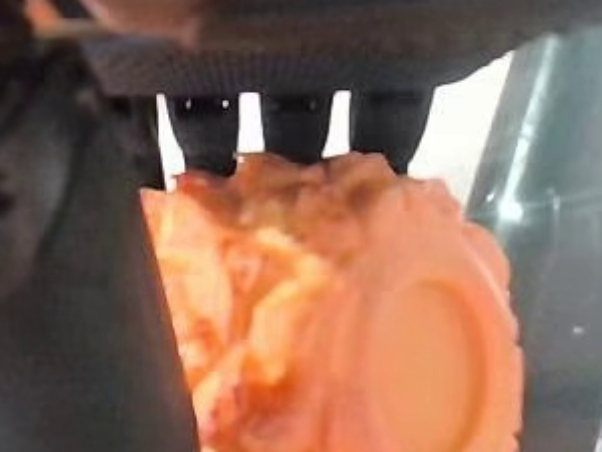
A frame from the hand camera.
Let me know the depth of point 510,438. Answer in centimeters.
=> 10.9cm
How far away from the viewer does point 412,258 sit, in centimeters?
=> 9.9cm
Which is the closer of the two, point 400,193 or point 23,232?
=> point 23,232
Where along the depth axis is point 330,189, counting from the camera, in centimeters?
=> 10.1cm
